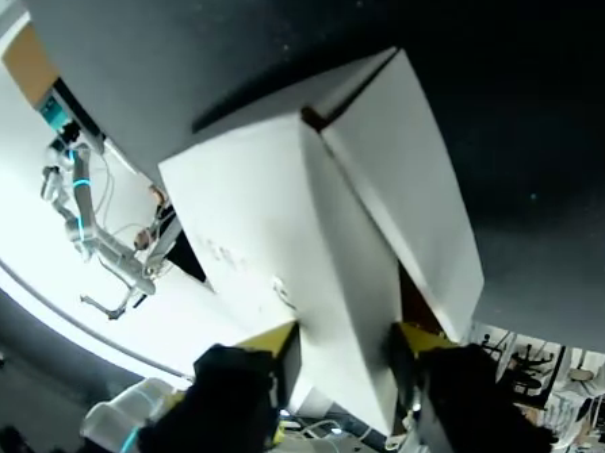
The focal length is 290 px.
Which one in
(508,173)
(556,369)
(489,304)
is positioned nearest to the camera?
(508,173)

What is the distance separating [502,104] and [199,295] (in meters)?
3.65

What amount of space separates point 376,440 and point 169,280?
2.92 metres

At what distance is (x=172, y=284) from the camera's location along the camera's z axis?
309.9cm

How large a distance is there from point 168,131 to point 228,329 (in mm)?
3747

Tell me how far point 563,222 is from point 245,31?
139 millimetres

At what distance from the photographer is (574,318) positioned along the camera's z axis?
107 millimetres

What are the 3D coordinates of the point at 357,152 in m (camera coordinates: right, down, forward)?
(0.012, -0.017, 0.061)

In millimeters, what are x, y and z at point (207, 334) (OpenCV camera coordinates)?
(-1267, 1402, 3379)

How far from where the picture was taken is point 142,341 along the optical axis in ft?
9.17

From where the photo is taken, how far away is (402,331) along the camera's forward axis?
0.09m

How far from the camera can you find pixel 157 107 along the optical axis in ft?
0.69

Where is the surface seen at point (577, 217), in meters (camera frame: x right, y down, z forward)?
(0.094, -0.002, 0.063)

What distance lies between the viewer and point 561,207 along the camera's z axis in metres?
0.07

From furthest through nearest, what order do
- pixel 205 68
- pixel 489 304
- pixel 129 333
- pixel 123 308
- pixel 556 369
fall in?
1. pixel 129 333
2. pixel 123 308
3. pixel 556 369
4. pixel 489 304
5. pixel 205 68

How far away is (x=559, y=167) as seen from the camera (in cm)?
5.7

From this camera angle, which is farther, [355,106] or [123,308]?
[123,308]

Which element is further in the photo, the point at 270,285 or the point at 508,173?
the point at 270,285

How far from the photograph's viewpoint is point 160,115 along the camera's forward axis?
222mm

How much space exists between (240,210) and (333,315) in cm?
4.9

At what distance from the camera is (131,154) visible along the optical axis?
1.819 feet

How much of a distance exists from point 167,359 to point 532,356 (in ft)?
14.10

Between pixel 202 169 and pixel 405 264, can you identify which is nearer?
pixel 405 264
